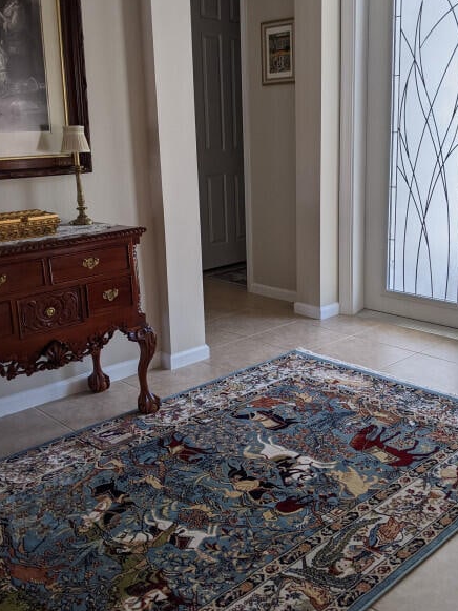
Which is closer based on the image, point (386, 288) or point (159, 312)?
point (159, 312)

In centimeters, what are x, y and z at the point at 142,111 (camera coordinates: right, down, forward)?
(-45, -100, 354)

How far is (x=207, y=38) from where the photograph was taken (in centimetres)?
574

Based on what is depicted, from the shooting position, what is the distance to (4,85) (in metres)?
3.06

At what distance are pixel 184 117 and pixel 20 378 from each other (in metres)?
1.55

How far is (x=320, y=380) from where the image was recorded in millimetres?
3552

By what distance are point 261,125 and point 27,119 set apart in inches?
85.5

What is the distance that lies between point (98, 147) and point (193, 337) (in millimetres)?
1162

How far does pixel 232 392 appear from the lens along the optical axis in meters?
3.45

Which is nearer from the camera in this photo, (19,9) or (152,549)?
(152,549)

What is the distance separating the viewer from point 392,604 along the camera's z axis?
6.51 ft

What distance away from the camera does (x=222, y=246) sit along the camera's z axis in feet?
20.4

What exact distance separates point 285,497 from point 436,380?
1329mm

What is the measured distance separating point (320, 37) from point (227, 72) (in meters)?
1.91

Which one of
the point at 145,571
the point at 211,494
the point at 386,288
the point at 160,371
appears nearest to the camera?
the point at 145,571

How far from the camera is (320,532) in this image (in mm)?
2301

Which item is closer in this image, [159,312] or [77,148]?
[77,148]

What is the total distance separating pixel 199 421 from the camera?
316 cm

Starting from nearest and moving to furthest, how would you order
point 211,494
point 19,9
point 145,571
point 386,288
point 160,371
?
point 145,571 → point 211,494 → point 19,9 → point 160,371 → point 386,288

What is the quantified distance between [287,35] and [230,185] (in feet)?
6.05

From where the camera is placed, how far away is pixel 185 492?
2573 millimetres

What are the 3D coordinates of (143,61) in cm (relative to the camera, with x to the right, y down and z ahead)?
(-44, -124, 349)

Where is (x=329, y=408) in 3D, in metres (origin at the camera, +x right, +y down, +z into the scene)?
(0.47, 0.48, 3.22)
